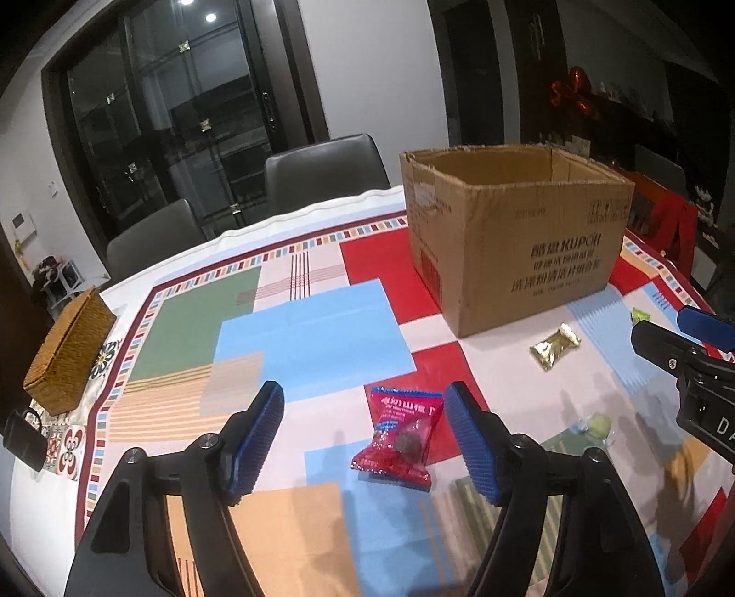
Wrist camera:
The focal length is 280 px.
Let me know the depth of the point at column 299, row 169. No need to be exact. around 802 mm
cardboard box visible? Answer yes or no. yes
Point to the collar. no collar visible
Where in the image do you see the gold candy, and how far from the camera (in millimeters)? column 554, row 346, 229 mm
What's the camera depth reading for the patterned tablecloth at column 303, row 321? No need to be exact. around 331 mm
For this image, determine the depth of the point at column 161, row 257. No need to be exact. around 659 mm
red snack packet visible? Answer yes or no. yes
